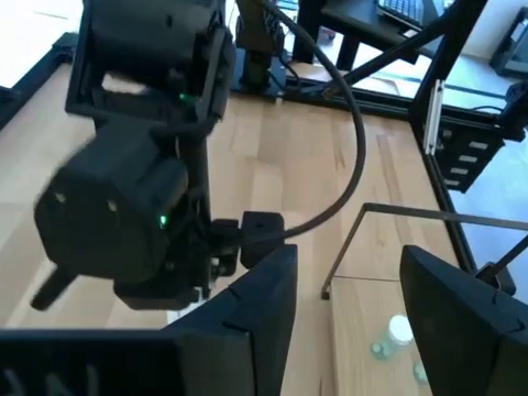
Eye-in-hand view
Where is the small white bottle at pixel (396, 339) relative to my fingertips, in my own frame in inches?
Move 2.6 in to the right, 7.4 in down and 7.1 in forward.

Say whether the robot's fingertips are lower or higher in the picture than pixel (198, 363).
In the picture, the robot's fingertips appear higher than pixel (198, 363).

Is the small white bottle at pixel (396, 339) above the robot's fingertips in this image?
No.

